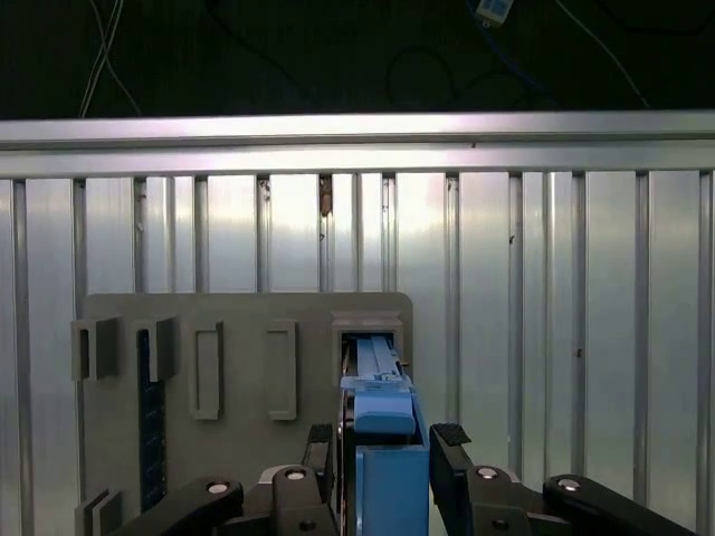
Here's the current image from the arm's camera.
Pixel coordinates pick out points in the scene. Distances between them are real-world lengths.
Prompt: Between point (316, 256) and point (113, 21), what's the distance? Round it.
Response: About 120 centimetres, straight-line.

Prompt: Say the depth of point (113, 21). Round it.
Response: About 112 centimetres from the camera.

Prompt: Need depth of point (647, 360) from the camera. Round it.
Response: Estimated at 28 centimetres.

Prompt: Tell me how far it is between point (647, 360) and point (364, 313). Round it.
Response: approx 18 centimetres

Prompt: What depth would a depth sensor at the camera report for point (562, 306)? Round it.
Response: 28 centimetres or so.

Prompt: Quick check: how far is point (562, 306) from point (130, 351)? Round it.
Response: They're about 27 centimetres apart.

